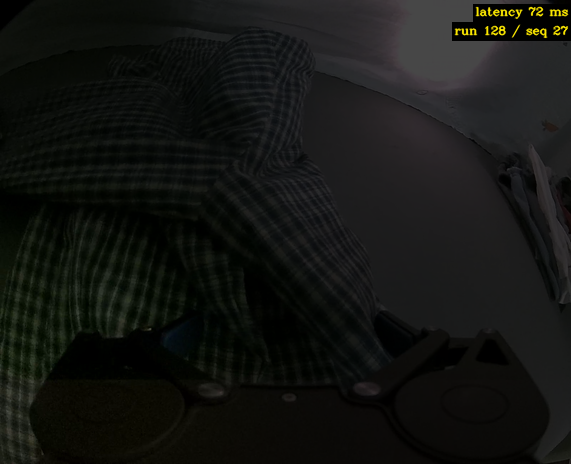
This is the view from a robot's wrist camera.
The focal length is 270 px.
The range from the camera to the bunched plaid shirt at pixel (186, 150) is fourteen centimetres.
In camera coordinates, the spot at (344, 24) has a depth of thirty centimetres.
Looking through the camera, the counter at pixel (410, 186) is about twenty-seven centimetres away.
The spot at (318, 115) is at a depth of twenty-eight centimetres.
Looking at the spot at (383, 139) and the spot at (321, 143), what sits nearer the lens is the spot at (321, 143).
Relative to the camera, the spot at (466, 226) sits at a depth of twenty-eight centimetres.
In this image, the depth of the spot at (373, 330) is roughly twelve centimetres.
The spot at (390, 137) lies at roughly thirty-two centimetres from the camera.
